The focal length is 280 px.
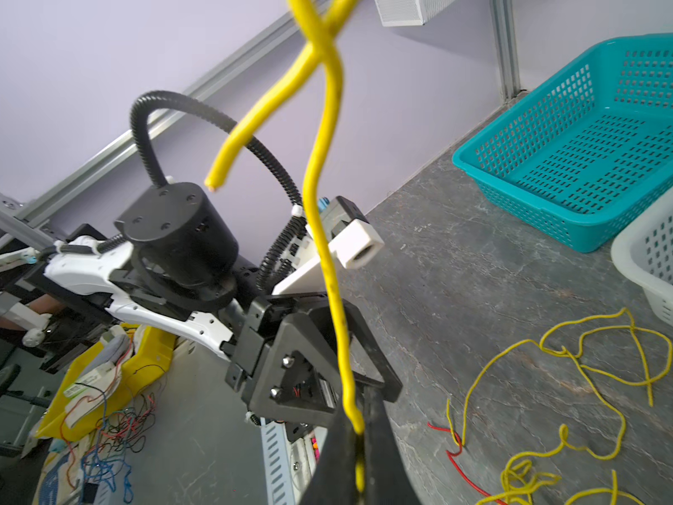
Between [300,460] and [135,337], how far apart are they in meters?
0.865

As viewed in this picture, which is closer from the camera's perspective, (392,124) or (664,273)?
(664,273)

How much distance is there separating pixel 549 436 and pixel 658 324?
0.167 m

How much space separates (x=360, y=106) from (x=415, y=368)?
51.0 centimetres

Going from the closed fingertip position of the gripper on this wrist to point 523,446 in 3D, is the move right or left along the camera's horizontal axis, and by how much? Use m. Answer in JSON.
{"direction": "right", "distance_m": 0.193}

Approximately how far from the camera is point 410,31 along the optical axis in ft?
1.893

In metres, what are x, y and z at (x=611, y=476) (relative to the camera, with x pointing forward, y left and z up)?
(0.246, -0.253, -0.193)

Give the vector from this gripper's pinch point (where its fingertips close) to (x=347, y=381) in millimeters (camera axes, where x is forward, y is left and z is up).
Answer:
(-12, 3, 12)

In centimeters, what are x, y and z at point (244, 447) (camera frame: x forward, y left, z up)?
(48.1, 14.6, -29.5)

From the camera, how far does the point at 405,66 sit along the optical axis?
23.89 inches

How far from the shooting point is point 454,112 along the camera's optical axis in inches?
27.49

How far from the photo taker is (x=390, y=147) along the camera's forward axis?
0.685m

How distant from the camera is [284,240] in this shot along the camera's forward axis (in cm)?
22.8

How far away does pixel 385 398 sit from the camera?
227 millimetres

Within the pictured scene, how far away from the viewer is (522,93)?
2.217 feet

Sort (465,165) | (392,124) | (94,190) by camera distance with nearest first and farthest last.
1. (465,165)
2. (94,190)
3. (392,124)

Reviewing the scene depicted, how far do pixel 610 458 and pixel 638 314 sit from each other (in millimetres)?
153

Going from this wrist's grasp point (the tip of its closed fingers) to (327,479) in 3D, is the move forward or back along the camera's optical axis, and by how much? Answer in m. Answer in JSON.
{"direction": "back", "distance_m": 0.037}

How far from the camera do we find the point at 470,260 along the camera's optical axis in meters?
0.458

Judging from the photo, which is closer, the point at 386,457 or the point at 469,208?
the point at 386,457

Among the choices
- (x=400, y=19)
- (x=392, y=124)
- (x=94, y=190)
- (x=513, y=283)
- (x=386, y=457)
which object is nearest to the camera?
(x=386, y=457)

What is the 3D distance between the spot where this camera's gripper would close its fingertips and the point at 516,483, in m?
0.306

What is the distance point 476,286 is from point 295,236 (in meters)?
0.322

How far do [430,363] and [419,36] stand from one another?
0.618 metres

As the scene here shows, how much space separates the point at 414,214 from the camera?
601 millimetres

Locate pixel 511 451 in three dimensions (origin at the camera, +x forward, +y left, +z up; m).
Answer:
(0.295, -0.188, -0.199)
